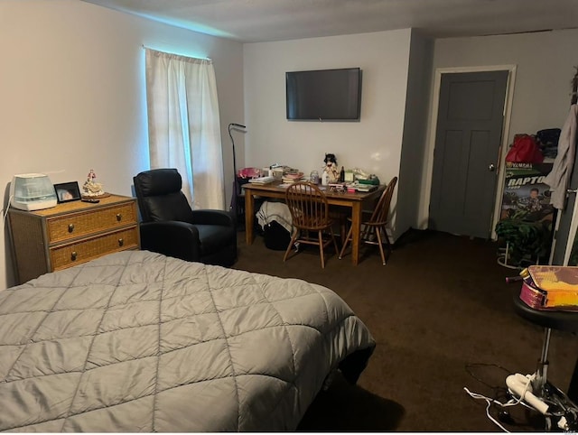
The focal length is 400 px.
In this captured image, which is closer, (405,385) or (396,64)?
(405,385)

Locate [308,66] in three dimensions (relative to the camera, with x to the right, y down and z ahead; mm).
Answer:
(237, -1843, 4922)

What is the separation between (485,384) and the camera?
7.67ft

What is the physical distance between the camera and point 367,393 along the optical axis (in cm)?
224

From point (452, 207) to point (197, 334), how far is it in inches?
178

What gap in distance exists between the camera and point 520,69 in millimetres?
4578

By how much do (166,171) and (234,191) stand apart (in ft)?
4.36

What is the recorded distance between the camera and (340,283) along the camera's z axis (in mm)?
3736

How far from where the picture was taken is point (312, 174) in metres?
5.02

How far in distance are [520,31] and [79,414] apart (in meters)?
5.21

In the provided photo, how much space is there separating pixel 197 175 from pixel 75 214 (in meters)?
1.99

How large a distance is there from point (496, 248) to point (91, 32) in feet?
15.5

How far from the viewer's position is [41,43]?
9.96 ft

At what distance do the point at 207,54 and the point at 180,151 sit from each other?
4.09 feet

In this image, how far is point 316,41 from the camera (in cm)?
480

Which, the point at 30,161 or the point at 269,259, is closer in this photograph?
the point at 30,161

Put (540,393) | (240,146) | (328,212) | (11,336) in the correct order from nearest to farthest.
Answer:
(11,336)
(540,393)
(328,212)
(240,146)

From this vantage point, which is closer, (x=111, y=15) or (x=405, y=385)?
(x=405, y=385)

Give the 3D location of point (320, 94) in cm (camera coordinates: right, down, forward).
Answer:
(37, -148, 484)

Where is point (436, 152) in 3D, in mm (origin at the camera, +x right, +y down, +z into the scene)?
(1917, -838, 5246)

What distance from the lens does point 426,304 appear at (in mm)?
3322

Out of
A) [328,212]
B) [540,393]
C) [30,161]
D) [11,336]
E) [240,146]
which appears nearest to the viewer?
[11,336]

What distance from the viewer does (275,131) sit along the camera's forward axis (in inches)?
210
